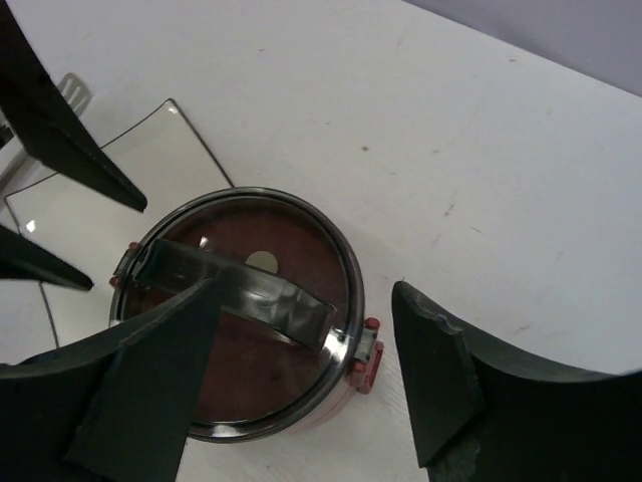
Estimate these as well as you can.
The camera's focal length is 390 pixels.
Along the gripper's pointing direction, how far is the fingertip plane from the lid handle at pixel column 257, row 295? Answer in a sentence. -> The fingertips would draw even with the lid handle at pixel column 257, row 295 after a forward move of 1.5 centimetres.
Is the lid handle at pixel column 257, row 295 located on the left relative to the gripper in this image? -> yes
